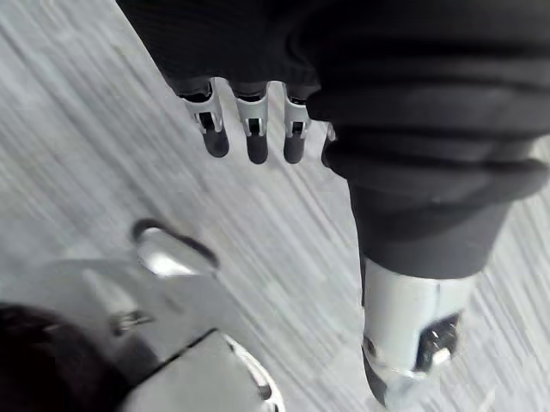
Q: If I'm looking through this camera, how far away is the spot at (x=515, y=365), in inches?
A: 36.5
Q: distance camera the spot at (x=209, y=122)
(in inches)
A: 6.3
Q: For this image, is the spot at (x=341, y=359) less than 17 inches away from the camera? (yes/no)
A: No.
Q: Compute the depth of the spot at (x=32, y=122) in camera coordinates. (in inches)
A: 18.3
Q: How far is the spot at (x=428, y=199) from where the picture was taken, in inches?
A: 2.3
